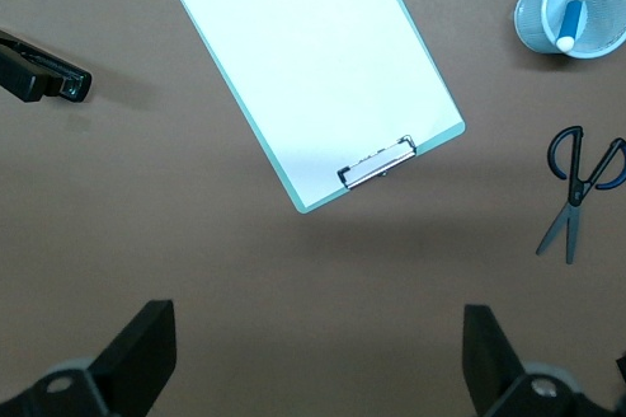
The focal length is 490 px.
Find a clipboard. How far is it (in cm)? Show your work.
Pixel: (300, 17)
Edge pixels: (237, 99), (404, 6)
Size in the image = √((404 − 237)² + (99 − 6)²) = 191 px
True size ≈ 22.0 cm
Distance from the camera = focal length × true size / size in the image = 490 × 22.0 / 191 = 56.4 cm
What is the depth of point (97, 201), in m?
0.60
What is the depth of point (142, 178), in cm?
59.3
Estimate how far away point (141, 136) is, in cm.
58.6
